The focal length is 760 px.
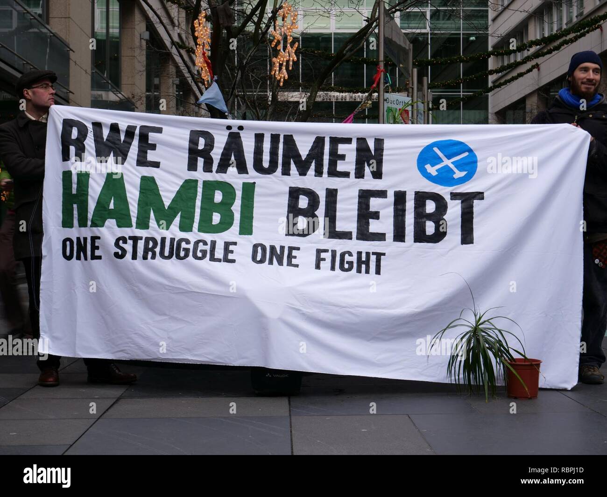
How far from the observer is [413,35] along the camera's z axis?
22.5 metres

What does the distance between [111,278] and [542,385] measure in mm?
3219

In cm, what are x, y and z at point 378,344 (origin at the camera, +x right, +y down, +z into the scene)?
(54, 68, 543)

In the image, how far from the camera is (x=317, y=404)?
5.09m

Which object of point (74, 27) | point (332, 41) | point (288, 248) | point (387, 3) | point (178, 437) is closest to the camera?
point (178, 437)

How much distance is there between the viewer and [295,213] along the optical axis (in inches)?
224

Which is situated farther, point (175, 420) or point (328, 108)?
point (328, 108)

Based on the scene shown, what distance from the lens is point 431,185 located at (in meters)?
5.71

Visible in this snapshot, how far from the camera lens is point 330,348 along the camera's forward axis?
17.6 ft

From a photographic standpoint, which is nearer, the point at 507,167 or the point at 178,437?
the point at 178,437

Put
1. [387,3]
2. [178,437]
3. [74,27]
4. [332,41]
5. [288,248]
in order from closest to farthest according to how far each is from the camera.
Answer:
[178,437] → [288,248] → [387,3] → [74,27] → [332,41]

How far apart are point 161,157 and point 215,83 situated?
91 centimetres

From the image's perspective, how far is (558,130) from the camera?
573 cm

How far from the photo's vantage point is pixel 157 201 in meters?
5.69

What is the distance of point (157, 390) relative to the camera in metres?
5.55

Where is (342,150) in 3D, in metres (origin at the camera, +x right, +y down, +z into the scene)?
(0.29, -0.74, 5.77)

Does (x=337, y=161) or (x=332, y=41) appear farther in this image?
(x=332, y=41)

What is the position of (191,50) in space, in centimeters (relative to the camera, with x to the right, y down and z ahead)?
(-232, -409, 1577)

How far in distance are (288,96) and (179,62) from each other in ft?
13.5

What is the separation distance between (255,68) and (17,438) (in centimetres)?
1742

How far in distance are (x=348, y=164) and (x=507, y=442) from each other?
8.08ft

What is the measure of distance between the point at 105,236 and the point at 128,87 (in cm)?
1678
